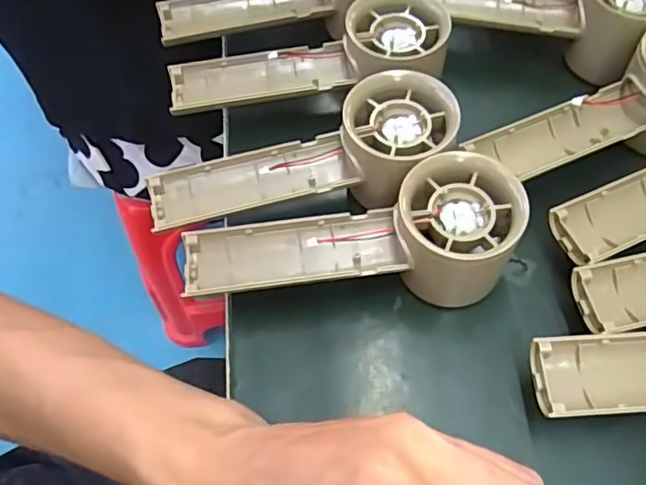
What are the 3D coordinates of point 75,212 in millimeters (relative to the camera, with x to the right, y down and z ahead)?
(-530, -64, 1293)

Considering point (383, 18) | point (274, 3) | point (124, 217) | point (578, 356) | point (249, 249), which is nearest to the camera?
point (578, 356)

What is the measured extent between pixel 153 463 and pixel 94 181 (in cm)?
56.3

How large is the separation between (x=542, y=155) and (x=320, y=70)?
137 mm

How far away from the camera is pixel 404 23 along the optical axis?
32.5 centimetres

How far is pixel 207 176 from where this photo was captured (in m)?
0.303

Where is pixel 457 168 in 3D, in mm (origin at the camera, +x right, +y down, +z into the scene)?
(63, -34, 266)

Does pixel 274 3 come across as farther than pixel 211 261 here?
Yes

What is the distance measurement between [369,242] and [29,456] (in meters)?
0.355

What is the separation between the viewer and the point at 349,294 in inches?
11.86

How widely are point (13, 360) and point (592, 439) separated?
26.4 centimetres

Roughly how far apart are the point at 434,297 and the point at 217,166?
5.04 inches

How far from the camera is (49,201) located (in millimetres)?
1295

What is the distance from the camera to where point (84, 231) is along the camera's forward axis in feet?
4.293

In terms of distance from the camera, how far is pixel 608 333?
0.808 ft

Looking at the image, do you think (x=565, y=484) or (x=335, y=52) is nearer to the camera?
(x=565, y=484)

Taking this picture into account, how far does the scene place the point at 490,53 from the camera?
1.305ft

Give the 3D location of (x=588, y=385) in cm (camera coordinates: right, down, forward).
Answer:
(11.4, 6.2, 24.3)

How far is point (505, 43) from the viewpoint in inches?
15.35

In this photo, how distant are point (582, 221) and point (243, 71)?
0.677 ft

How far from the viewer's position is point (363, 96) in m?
0.296

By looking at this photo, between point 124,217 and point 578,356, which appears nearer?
point 578,356

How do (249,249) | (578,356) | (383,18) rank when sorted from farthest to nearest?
(383,18)
(249,249)
(578,356)
